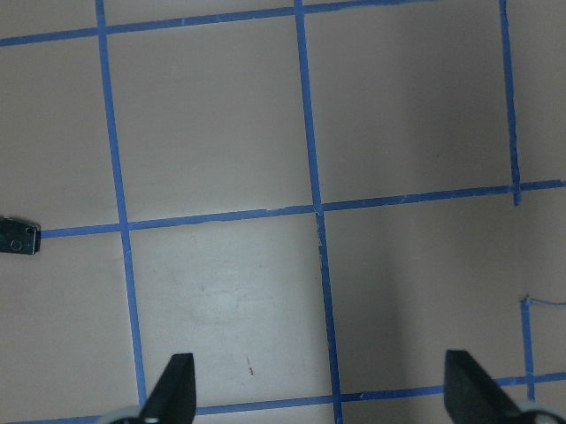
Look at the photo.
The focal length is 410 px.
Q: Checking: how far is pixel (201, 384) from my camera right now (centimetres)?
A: 51.3 centimetres
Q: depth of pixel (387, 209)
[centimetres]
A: 50.3 centimetres
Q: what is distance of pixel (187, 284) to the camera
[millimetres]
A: 508 millimetres
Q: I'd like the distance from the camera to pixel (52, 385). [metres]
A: 0.514 metres
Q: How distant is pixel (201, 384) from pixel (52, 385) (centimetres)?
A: 18.8 centimetres
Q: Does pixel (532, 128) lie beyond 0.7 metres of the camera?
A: no
